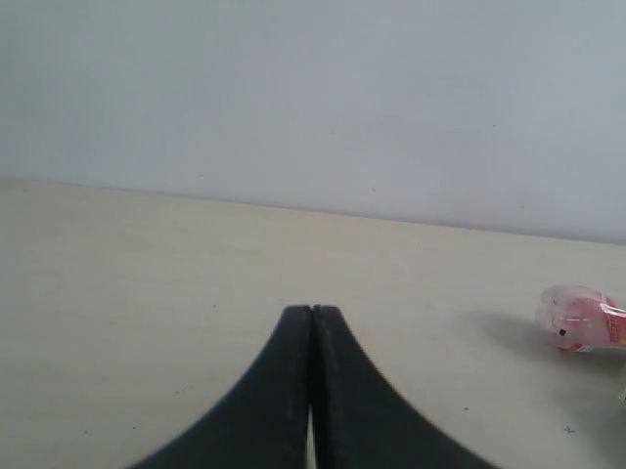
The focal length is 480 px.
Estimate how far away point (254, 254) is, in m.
0.572
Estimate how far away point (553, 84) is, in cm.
67.4
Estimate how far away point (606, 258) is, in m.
0.747
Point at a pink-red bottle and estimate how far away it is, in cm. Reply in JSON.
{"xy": [582, 319], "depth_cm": 48.3}
